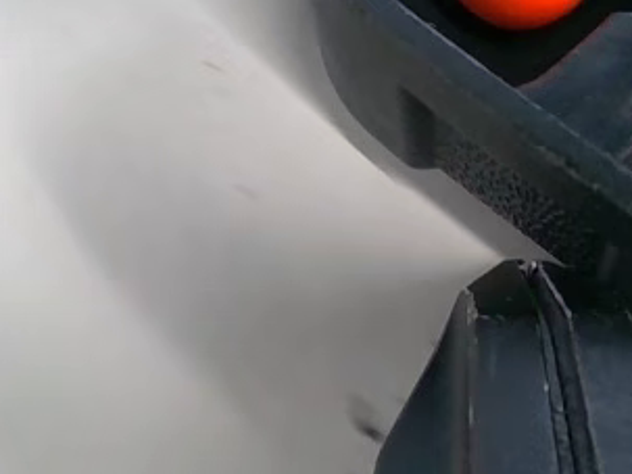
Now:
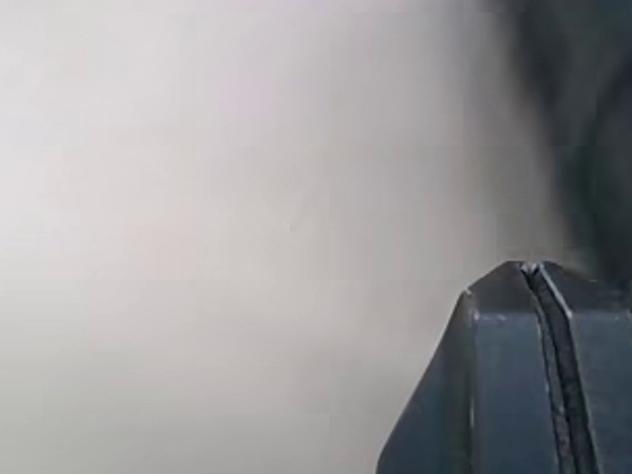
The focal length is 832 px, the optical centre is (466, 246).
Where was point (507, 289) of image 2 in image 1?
on the gripper
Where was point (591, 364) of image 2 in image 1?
on the gripper
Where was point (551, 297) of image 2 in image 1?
on the gripper
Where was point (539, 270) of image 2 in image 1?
on the gripper
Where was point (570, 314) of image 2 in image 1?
on the gripper
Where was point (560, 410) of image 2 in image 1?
on the gripper
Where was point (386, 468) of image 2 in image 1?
on the gripper
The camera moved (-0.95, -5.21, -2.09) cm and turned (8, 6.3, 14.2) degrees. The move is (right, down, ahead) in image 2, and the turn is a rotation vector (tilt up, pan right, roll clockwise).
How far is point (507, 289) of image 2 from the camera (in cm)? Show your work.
Same point in image 1: it moves with the camera, so can't triangulate
Depth by eye ≈ 7.8 cm
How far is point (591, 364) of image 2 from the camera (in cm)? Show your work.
Same point in image 1: it moves with the camera, so can't triangulate
Depth by eye ≈ 6.8 cm
